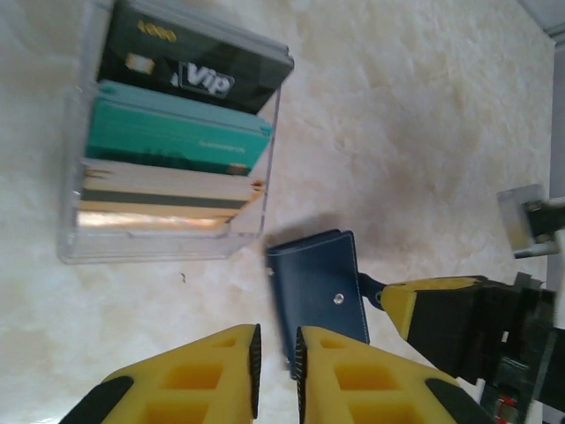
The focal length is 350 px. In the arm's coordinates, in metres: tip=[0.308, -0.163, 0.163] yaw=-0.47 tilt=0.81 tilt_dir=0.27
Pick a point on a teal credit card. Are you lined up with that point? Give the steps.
Teal credit card: at (139, 125)
Where the gripper would land if lowered vertically: (130, 279)
Gap right in the image ~ -0.013 m, after correcting for the viewing angle (in raw pixels, the point is right of the landing spot)
Gap up in the image ~ 0.080 m
Image right, in the arm's axes = (cos(yaw), sin(yaw)) = (cos(-0.47), sin(-0.47)) = (0.892, -0.453)
Image up, in the arm's axes = (-sin(yaw), cos(yaw)) = (0.453, 0.892)
Move = gap right * image right + gap up * image up = -0.013 * (0.892, -0.453) + 0.080 * (0.453, 0.892) = (0.025, 0.077) m
Goal = tip + move = (0.308, -0.163) + (0.025, 0.077) = (0.333, -0.086) m
Length of the move = sqrt(0.025**2 + 0.077**2) = 0.081 m
Lined up (within 0.02 m)? 0.081 >= 0.02, so no
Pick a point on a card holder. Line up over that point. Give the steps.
Card holder: at (319, 286)
Where the gripper would land if lowered vertically: (130, 279)
Gap right in the image ~ 0.132 m
Gap up in the image ~ -0.011 m
Image right, in the arm's axes = (cos(yaw), sin(yaw)) = (cos(-0.47), sin(-0.47)) = (0.892, -0.453)
Image up, in the arm's axes = (-sin(yaw), cos(yaw)) = (0.453, 0.892)
Move = gap right * image right + gap up * image up = 0.132 * (0.892, -0.453) + (-0.011) * (0.453, 0.892) = (0.113, -0.070) m
Goal = tip + move = (0.308, -0.163) + (0.113, -0.070) = (0.421, -0.233) m
Length of the move = sqrt(0.113**2 + (-0.070)**2) = 0.133 m
Lined up before moving (within 0.02 m)? 0.133 >= 0.02, so no
